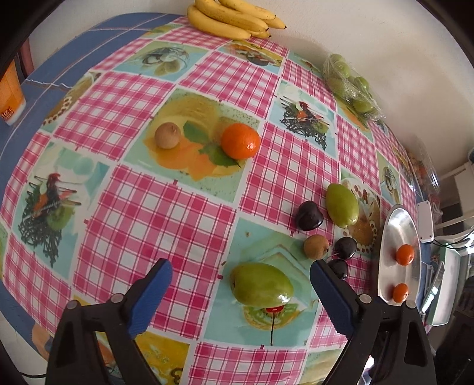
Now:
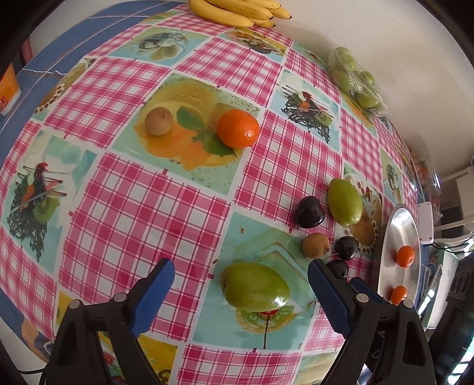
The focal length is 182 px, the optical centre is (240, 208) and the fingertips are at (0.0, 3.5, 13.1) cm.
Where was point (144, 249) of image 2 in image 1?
[158, 253]
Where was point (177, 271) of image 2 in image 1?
[188, 273]
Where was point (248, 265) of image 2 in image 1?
[254, 265]
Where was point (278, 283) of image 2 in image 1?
[282, 281]
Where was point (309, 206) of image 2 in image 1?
[308, 210]
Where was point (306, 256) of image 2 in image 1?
[308, 257]
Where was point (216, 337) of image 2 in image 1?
[226, 334]
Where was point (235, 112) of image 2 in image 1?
[238, 126]
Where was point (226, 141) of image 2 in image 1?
[230, 153]
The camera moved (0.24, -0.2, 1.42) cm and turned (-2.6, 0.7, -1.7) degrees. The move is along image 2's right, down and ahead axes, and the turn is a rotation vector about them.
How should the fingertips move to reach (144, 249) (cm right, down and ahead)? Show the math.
Same point in image 1: (158, 253)
Lens distortion: too large to triangulate
Estimated depth ≈ 11.8 cm
Right of the camera ≈ -7.0 cm
Down from the camera ≈ 3.0 cm
From the fingertips = (right, down, depth) − fingertips = (-7.0, 3.0, 11.8) − (0.0, 3.5, 13.1) = (-7.0, -0.5, -1.3) cm
Is that point where the fingertips would close? no
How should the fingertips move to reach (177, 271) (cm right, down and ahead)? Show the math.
Same point in image 1: (188, 273)
Lens distortion: small
With the camera's turn undone = (188, 273) rotated by (2.6, -0.7, 1.7) degrees = (185, 262)
Disparity in y = 262 − 271 = -9 px, too small to triangulate
Estimated depth ≈ 12.3 cm
Right of the camera ≈ -4.6 cm
Down from the camera ≈ 4.6 cm
From the fingertips = (right, down, depth) − fingertips = (-4.6, 4.6, 12.3) − (0.0, 3.5, 13.1) = (-4.6, 1.1, -0.8) cm
Is that point where the fingertips would close? maybe
